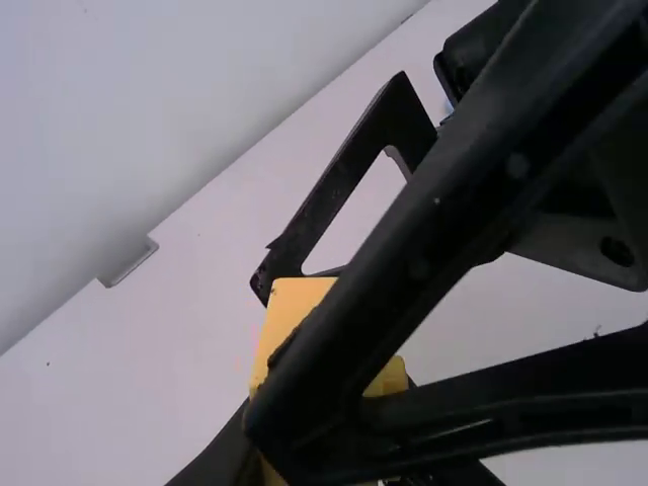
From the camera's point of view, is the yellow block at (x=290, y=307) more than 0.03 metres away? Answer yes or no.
yes
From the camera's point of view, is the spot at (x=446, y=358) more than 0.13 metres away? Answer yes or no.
yes
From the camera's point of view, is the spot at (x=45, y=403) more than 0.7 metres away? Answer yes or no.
no
